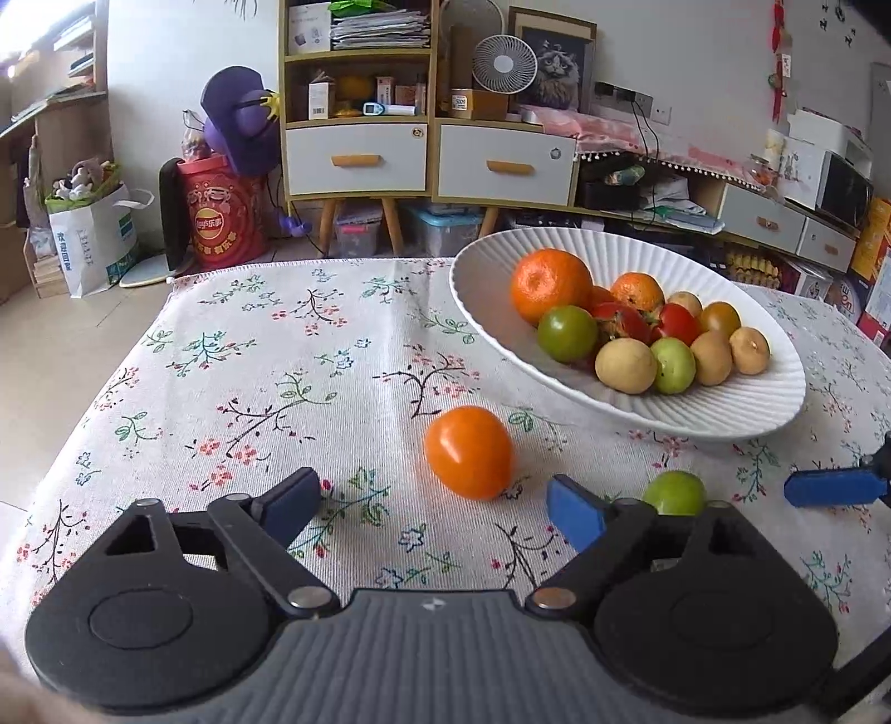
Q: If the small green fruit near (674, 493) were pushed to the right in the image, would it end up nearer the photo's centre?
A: no
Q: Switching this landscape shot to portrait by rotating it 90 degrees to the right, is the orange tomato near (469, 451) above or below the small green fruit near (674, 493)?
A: above
